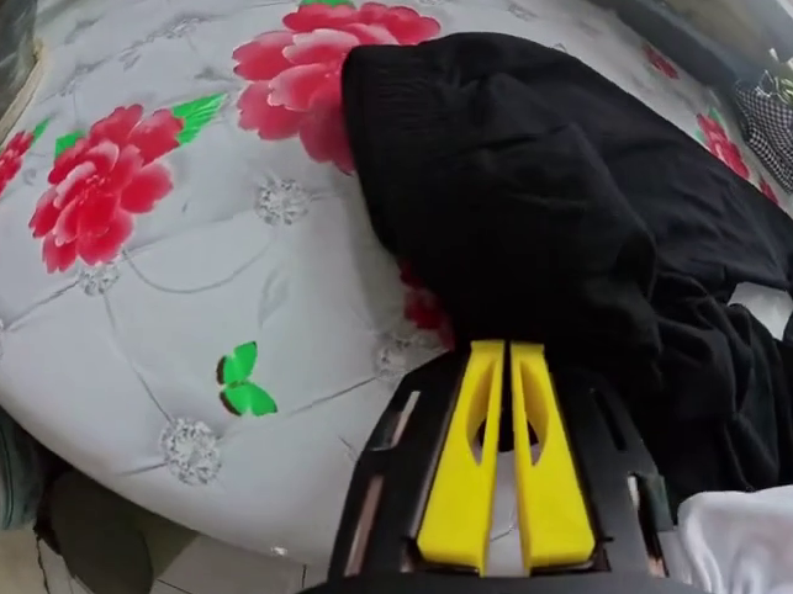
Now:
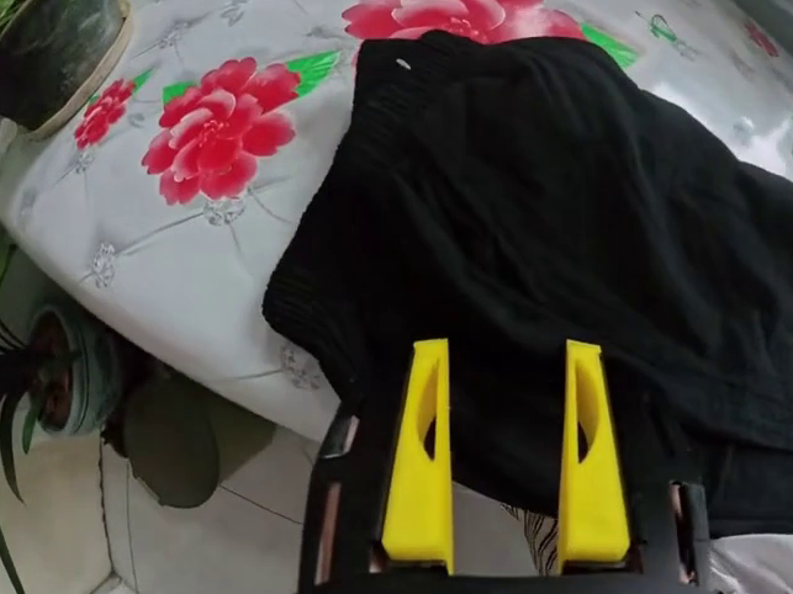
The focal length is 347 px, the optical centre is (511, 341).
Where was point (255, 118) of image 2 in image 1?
[136, 171]
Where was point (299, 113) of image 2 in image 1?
[180, 163]
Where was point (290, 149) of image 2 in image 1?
[168, 203]
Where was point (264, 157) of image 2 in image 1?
[141, 214]
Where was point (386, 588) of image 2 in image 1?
on the gripper
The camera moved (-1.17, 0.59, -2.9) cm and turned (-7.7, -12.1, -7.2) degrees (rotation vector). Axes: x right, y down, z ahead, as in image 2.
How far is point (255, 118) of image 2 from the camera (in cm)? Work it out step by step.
Same point in image 1: (136, 171)
Lens distortion: too large to triangulate
Estimated depth: about 18.9 cm
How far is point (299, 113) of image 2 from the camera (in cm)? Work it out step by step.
Same point in image 1: (180, 163)
Lens distortion: too large to triangulate
Estimated depth: about 20.0 cm
